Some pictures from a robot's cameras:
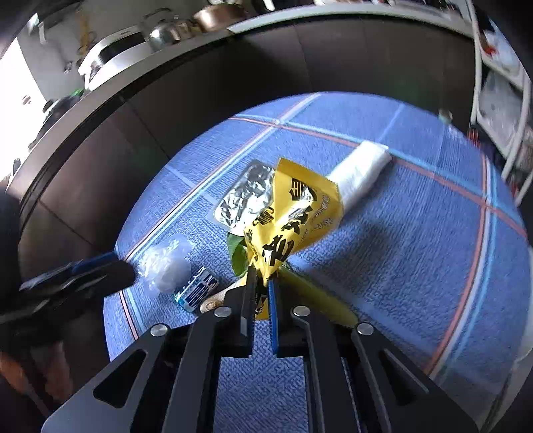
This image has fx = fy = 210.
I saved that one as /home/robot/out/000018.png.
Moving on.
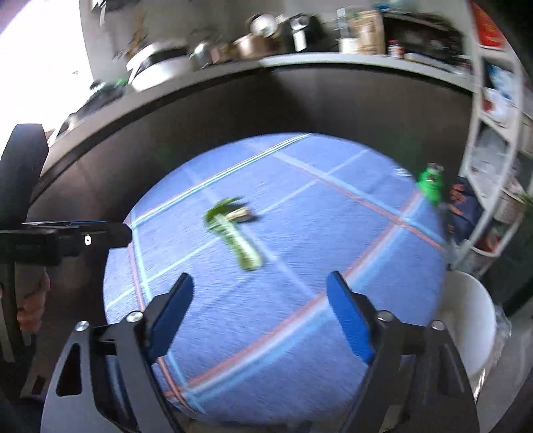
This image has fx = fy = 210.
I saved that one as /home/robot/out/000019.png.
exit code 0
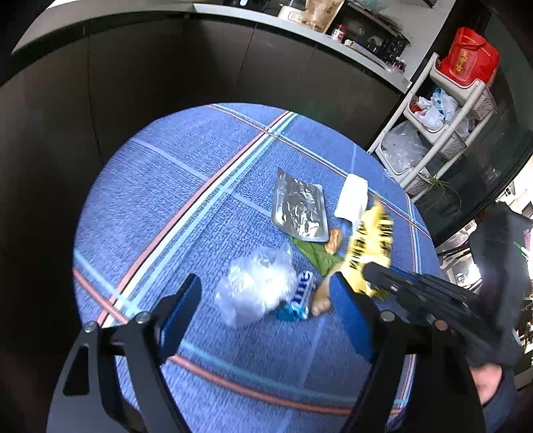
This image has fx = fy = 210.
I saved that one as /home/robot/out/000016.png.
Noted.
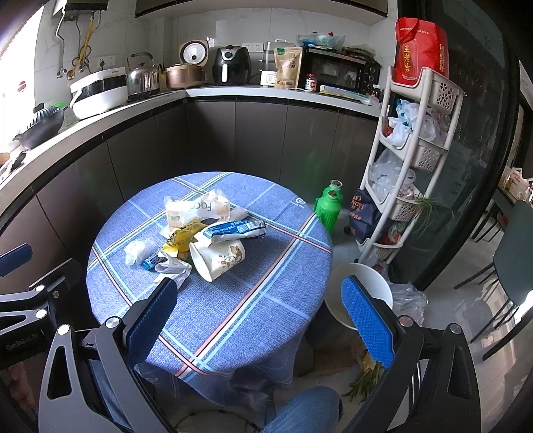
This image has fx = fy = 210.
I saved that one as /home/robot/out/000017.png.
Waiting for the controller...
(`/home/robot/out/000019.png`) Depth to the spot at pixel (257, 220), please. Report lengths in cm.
Roughly 28.8cm.
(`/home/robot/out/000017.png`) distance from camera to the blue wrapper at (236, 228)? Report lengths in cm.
Roughly 36.7cm.
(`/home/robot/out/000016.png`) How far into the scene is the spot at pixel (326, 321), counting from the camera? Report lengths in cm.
Roughly 17.3cm.
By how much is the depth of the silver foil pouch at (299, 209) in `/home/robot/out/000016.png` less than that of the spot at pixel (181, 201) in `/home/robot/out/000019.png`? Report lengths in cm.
13.6cm.
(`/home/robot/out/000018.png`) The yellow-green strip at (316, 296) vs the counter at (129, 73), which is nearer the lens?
The yellow-green strip.
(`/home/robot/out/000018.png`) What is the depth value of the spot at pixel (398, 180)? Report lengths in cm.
Roughly 16.9cm.
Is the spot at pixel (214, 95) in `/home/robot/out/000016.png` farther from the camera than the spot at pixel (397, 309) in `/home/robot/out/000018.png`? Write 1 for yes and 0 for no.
1
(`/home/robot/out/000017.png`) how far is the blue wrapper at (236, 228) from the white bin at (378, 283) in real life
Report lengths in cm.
Roughly 41.2cm.
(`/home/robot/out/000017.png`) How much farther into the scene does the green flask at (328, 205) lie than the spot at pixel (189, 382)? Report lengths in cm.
Roughly 77.4cm.
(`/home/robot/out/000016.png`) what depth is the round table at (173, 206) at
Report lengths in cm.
Roughly 19.0cm.
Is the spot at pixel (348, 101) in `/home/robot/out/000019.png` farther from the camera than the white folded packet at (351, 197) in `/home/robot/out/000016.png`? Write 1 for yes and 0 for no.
1
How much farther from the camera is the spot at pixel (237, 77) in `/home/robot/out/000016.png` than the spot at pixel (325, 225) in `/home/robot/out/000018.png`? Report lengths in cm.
69.9cm.
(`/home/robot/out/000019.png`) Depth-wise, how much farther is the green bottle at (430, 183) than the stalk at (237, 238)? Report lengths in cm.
Roughly 33.8cm.
